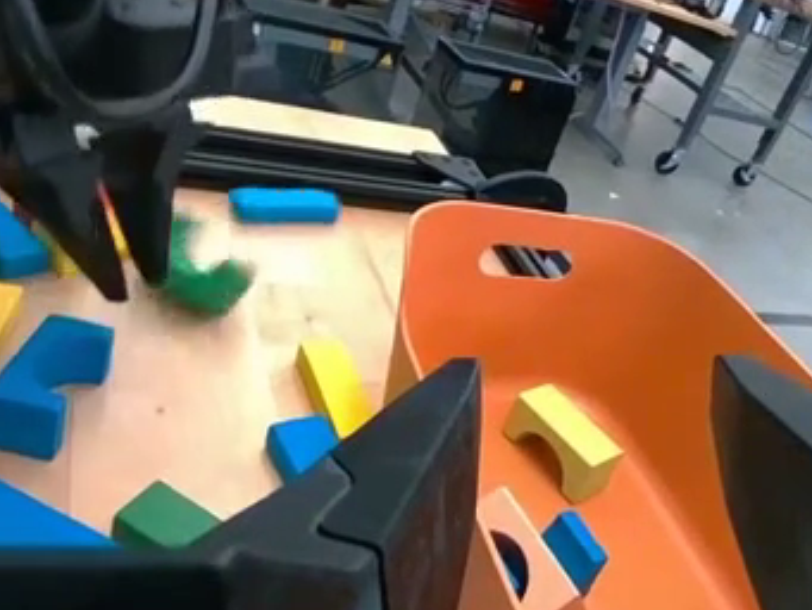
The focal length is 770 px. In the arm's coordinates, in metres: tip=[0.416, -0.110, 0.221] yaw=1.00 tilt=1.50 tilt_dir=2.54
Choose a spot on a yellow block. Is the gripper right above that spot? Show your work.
Yellow block: at (565, 434)
Going straight down, the gripper lands: below the image
Offset right in the image ≈ 0.073 m
Offset up in the image ≈ 0.238 m
Image right, in the arm's axes = (cos(yaw), sin(yaw)) = (cos(1.00), sin(1.00)) = (0.540, 0.841)
Image up, in the arm's axes = (-sin(yaw), cos(yaw)) = (-0.841, 0.540)
Move = offset right · image right + offset up · image up = 0.073 · (0.540, 0.841) + 0.238 · (-0.841, 0.540) = (-0.161, 0.190) m
Goal = tip + move = (0.416, -0.110) + (-0.161, 0.190) = (0.255, 0.080) m
Length of the move = √((-0.161)² + 0.190²) = 0.249 m
Lined up (within 0.02 m)? 0.249 ≥ 0.02, so no
